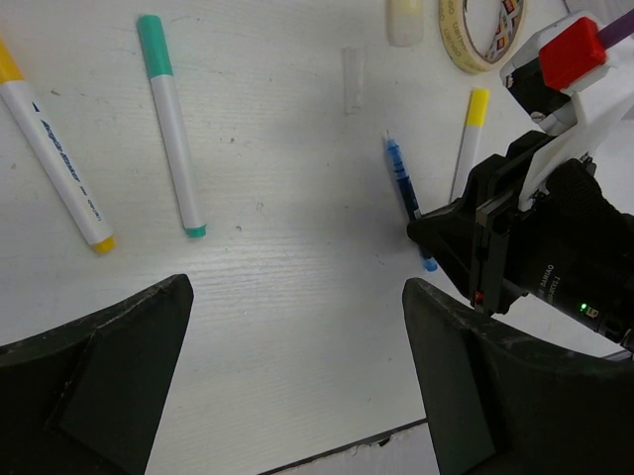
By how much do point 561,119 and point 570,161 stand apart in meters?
0.023

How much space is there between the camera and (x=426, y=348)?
0.120 m

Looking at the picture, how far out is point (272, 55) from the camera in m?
0.243

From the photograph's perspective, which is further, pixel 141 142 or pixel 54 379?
pixel 141 142

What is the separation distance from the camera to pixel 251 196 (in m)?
0.253

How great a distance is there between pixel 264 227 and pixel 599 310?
7.43 inches

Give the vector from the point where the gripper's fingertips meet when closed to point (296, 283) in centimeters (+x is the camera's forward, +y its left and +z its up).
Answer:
(13.0, 0.4, -1.4)

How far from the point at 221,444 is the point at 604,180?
1.533 feet

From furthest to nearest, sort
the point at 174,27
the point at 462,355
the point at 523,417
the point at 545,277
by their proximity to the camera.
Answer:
the point at 174,27
the point at 545,277
the point at 462,355
the point at 523,417

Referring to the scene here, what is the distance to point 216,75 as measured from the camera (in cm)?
23.1

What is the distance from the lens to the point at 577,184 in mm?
176

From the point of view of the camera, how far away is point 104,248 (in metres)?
0.215

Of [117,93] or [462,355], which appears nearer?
[462,355]

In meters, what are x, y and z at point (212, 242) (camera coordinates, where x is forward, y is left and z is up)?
(0.247, 0.062, -0.001)

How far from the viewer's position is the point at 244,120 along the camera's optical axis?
9.55 inches

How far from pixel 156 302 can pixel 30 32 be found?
0.167 meters

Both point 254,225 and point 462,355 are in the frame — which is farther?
point 254,225

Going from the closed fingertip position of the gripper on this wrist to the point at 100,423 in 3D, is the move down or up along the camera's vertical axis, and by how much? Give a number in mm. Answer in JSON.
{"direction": "down", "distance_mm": 25}

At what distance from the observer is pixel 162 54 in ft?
0.687

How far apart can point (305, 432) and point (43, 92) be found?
28.5cm

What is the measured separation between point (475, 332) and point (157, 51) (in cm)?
20.9

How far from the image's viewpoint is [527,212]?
19.2 centimetres

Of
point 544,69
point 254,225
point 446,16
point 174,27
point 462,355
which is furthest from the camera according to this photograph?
point 446,16

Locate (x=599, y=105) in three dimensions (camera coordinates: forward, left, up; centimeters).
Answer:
(14.9, -11.2, 5.3)

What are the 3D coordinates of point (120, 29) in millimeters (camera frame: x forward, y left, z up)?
(205, 101, 113)

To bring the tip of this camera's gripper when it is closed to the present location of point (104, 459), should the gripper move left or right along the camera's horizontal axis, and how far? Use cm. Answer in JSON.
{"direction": "left", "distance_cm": 4.3}

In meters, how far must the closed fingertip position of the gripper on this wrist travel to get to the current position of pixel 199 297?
0.121
